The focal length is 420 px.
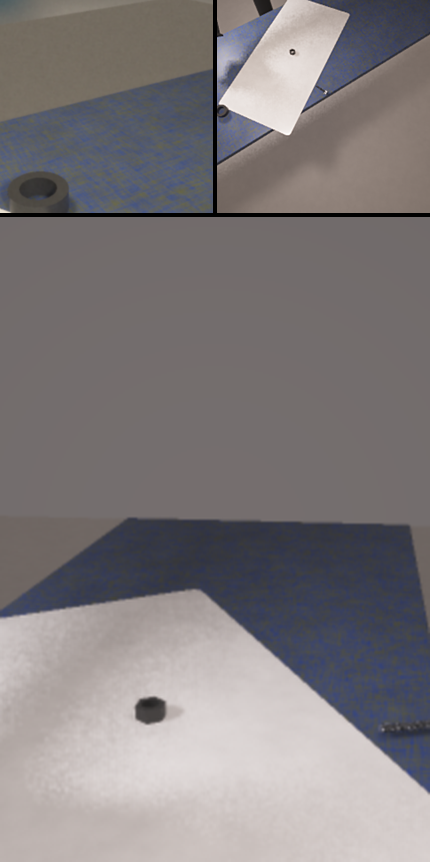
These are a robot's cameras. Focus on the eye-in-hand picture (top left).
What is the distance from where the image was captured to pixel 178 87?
1.985ft

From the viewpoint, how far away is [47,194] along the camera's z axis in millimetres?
365

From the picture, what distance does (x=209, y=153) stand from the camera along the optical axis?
0.444 metres

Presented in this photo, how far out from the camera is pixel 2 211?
0.343 m

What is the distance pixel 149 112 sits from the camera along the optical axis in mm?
530
